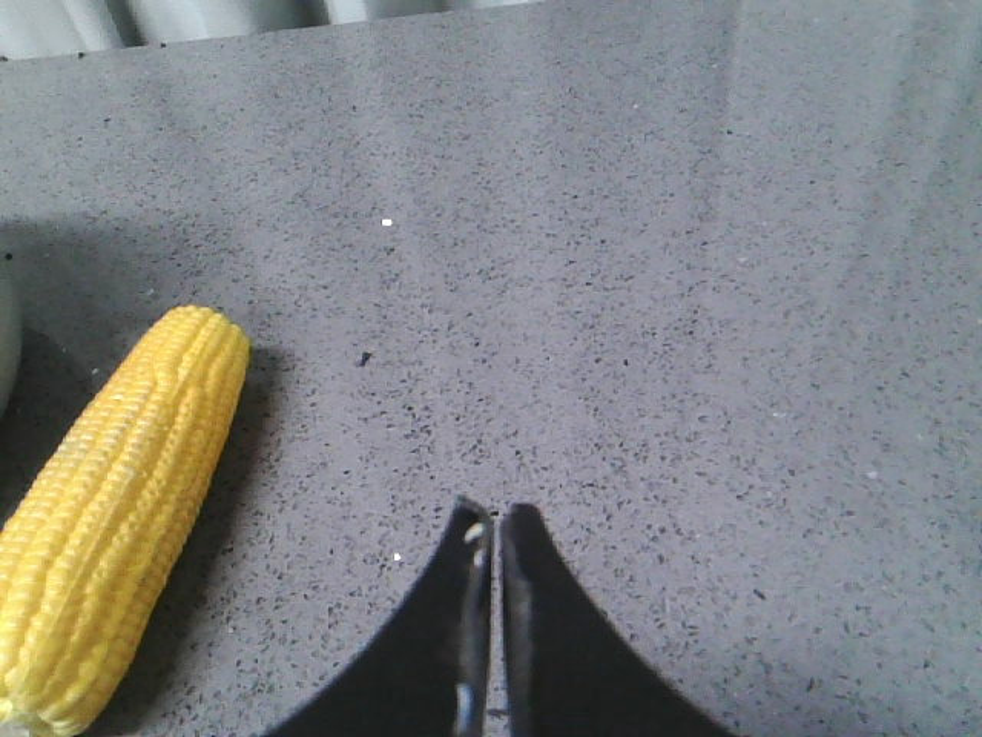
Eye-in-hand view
Measure the gap from the fingertips to the corn. (in mm) Answer: 163 mm
